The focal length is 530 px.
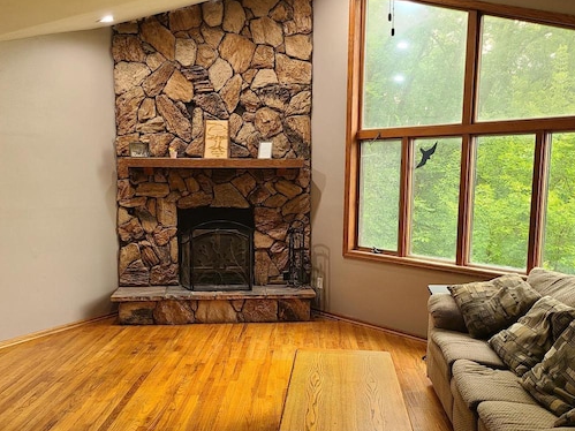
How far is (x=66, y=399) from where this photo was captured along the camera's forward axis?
3.36 meters

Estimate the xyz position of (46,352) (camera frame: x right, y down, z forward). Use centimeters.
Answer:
(-196, 111, 425)

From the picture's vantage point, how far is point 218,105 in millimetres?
5346

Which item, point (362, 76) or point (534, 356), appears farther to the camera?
point (362, 76)

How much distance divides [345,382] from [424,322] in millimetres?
2200

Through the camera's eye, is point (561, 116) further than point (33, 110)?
No

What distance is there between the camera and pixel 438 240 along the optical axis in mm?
4617

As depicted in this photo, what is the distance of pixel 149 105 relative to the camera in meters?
5.30

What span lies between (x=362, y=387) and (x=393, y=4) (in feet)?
11.9

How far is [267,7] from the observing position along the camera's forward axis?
5296 millimetres

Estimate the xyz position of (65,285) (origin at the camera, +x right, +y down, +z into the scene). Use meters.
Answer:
(-2.07, 0.65, 4.88)

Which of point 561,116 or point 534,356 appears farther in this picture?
point 561,116

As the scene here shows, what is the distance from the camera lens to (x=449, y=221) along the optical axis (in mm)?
4533

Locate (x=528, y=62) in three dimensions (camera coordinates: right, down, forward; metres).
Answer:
(1.81, -1.14, 4.02)

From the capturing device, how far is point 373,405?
230 centimetres

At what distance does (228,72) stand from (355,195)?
5.80 ft

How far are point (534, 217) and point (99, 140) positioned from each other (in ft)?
12.9

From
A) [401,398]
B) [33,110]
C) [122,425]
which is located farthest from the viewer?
[33,110]

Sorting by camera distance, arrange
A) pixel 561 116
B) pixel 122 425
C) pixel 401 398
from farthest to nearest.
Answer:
pixel 561 116
pixel 122 425
pixel 401 398

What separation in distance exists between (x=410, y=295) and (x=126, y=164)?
2951mm

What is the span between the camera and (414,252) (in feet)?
15.8

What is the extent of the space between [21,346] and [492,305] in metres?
3.71

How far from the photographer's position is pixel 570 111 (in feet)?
12.4
